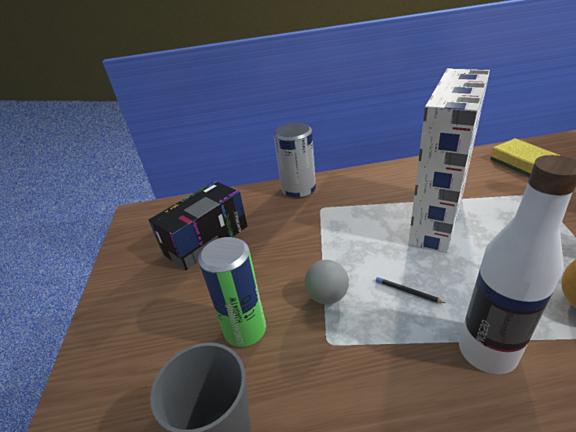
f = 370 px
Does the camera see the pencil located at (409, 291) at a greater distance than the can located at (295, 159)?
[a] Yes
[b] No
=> b
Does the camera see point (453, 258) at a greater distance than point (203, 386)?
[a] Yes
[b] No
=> a
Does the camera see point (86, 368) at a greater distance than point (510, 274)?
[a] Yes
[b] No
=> a
